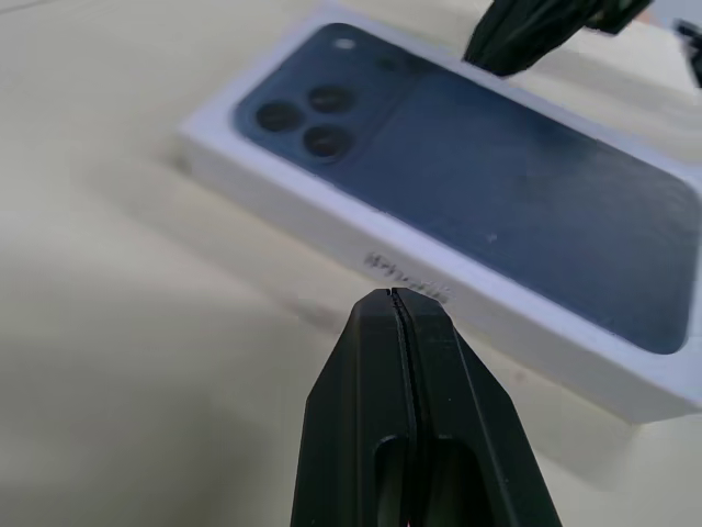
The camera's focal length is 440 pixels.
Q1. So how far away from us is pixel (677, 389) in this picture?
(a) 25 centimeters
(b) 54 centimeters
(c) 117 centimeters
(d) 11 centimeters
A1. d

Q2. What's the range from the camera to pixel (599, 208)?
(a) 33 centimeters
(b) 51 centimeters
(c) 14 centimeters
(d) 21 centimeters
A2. c

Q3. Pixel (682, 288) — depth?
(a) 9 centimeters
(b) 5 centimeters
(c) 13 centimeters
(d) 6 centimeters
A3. c

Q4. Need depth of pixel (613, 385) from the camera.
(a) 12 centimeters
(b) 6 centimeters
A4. a

